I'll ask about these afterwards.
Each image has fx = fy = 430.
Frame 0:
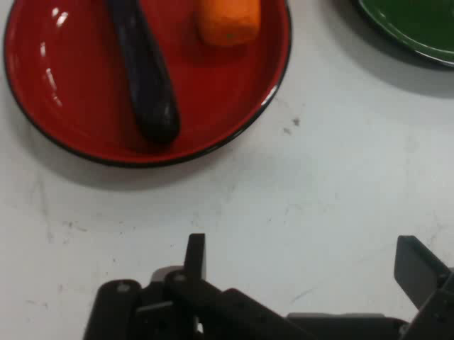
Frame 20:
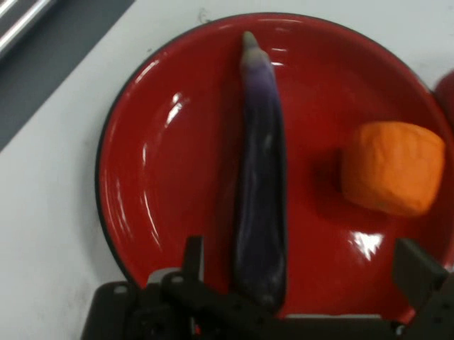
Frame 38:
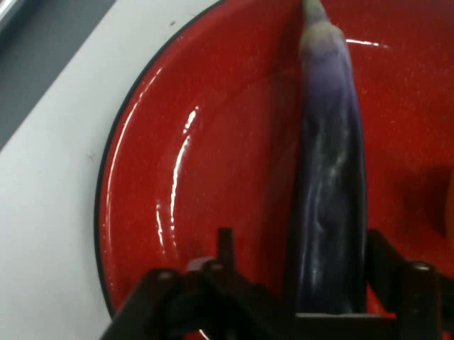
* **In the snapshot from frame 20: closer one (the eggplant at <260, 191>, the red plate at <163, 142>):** the eggplant
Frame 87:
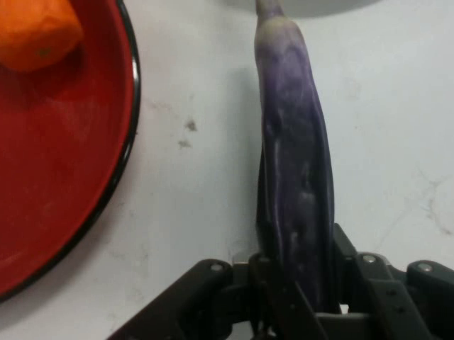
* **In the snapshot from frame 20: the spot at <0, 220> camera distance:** 300 millimetres
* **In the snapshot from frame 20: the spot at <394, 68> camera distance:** 325 millimetres
